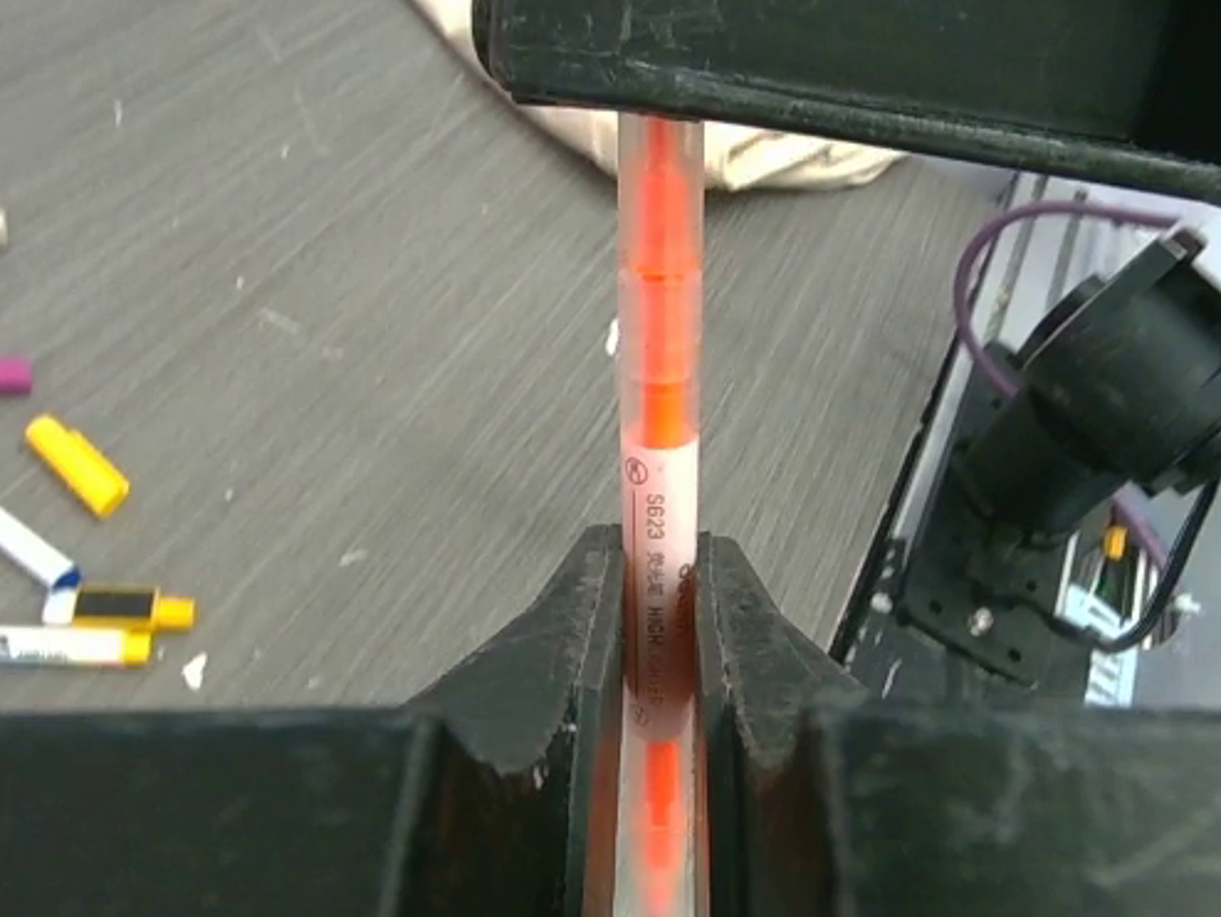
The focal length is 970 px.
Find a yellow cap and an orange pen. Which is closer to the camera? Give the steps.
Yellow cap: at (63, 448), depth: about 33.1 cm
Orange pen: at (661, 152), depth: about 10.5 cm
Comparison: 10.5 < 33.1
Closer: orange pen
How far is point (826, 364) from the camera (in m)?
0.496
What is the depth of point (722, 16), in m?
0.093
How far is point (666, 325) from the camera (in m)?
0.113
